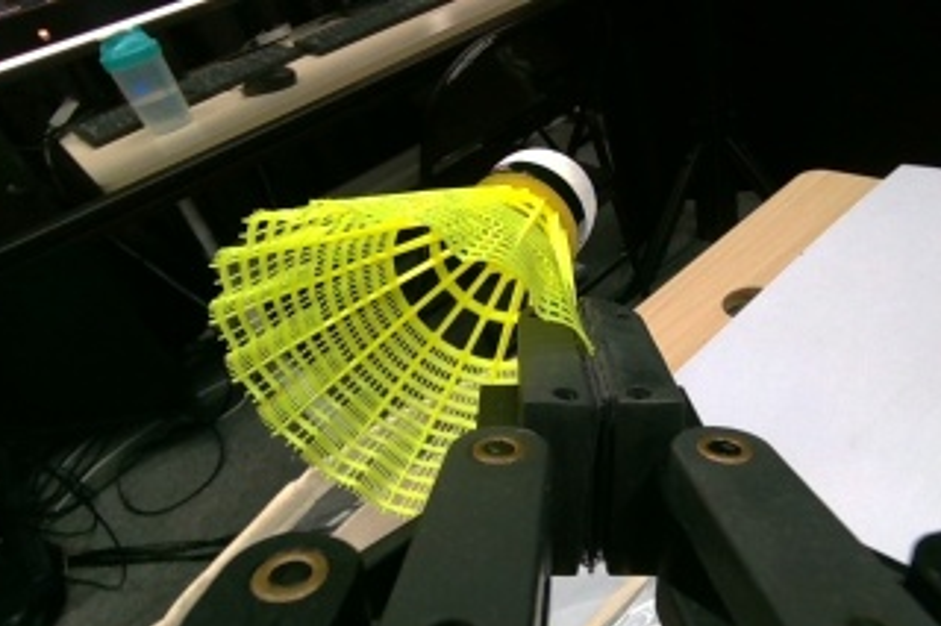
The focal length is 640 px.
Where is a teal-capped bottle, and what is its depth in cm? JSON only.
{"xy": [145, 77], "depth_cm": 103.6}
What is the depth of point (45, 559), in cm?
131.1
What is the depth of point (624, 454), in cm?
8.5
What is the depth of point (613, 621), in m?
0.345
